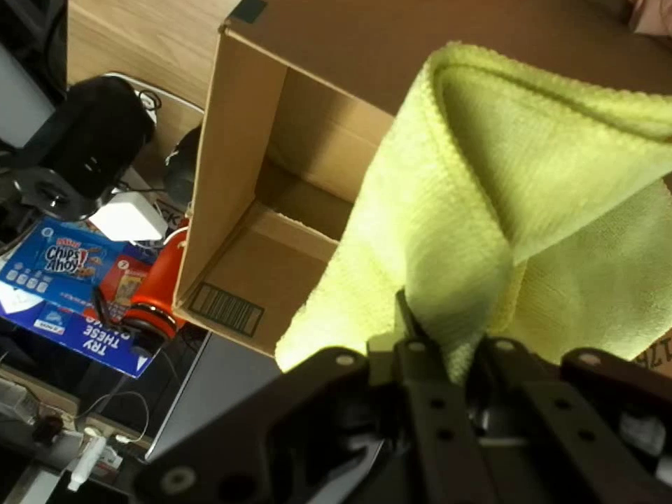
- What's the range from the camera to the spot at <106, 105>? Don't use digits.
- Sixty-six centimetres.
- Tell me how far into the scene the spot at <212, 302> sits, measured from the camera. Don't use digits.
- Fifty-six centimetres.
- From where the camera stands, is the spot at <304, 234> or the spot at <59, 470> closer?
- The spot at <304, 234>.
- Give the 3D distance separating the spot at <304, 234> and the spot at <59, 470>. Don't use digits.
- Two hundred thirty-seven centimetres.
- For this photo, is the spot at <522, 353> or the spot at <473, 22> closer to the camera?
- The spot at <522, 353>.
